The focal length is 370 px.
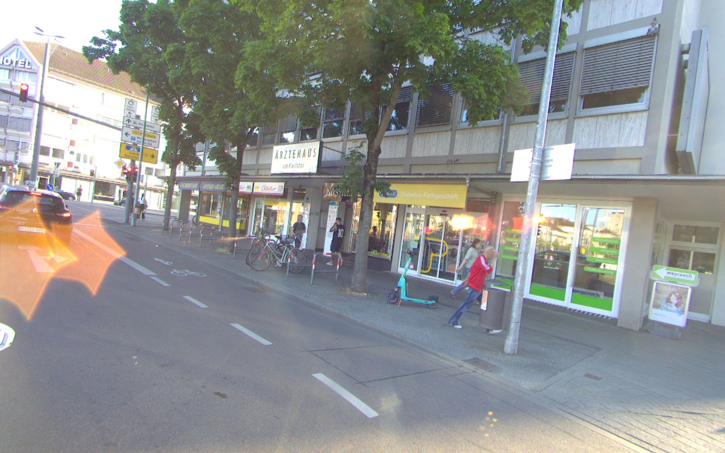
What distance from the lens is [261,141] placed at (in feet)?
69.2

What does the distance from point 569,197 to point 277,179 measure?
1144cm

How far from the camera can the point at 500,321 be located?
18.8ft

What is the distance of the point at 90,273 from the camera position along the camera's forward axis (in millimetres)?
7519

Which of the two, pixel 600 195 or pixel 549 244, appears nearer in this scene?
pixel 600 195

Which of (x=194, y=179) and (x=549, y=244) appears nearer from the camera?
(x=549, y=244)

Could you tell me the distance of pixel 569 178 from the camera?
5.42m

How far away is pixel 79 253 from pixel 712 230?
1839 cm

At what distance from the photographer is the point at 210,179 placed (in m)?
20.9

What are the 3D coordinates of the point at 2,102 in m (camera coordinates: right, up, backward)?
(-51.95, 18.53, -53.54)

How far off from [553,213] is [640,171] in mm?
5819

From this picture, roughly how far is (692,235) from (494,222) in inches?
325

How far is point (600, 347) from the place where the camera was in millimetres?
6866

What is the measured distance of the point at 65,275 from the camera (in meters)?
7.04

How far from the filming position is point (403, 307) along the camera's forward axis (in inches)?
330

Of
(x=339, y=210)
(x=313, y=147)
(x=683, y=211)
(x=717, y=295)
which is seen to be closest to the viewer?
(x=683, y=211)

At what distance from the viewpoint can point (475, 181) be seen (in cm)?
988

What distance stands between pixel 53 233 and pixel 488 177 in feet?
37.2

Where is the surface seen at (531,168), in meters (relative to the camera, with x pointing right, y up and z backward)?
(2.65, 1.03, -5.90)

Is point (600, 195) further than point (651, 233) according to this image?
Yes

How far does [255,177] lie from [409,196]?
885cm

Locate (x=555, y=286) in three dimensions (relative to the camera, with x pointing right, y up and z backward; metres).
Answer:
(5.19, -1.30, -10.12)

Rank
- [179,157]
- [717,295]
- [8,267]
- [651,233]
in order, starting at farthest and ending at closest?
[179,157], [717,295], [651,233], [8,267]
